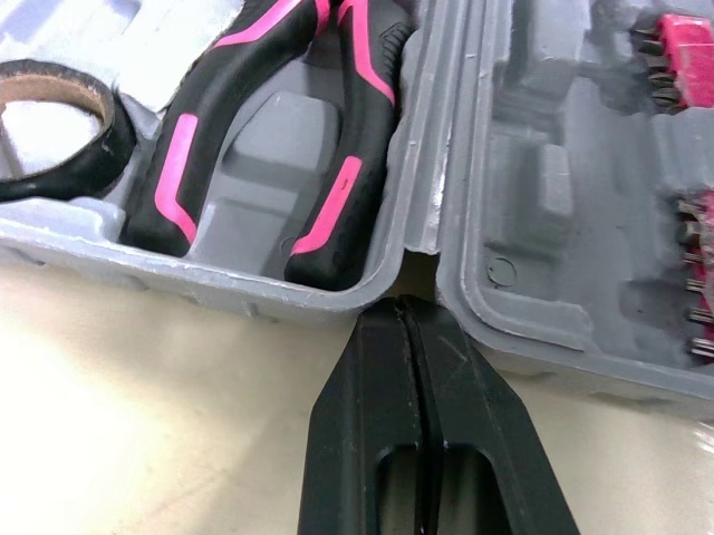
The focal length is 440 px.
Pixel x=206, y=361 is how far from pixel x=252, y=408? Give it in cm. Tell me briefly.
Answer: The straight-line distance between pixel x=252, y=408 and pixel x=206, y=361 is 1.6 centimeters.
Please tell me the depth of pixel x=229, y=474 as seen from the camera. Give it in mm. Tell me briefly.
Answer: Measured from the camera, pixel x=229, y=474 is 96 millimeters away.
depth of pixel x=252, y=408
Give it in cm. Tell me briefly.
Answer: Pixel x=252, y=408 lies at roughly 10.2 centimeters from the camera.
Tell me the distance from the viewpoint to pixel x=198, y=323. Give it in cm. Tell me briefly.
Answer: Looking through the camera, pixel x=198, y=323 is about 10.9 centimeters away.
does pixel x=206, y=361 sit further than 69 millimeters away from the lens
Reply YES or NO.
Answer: YES.
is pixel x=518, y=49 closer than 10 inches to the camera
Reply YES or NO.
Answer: YES.
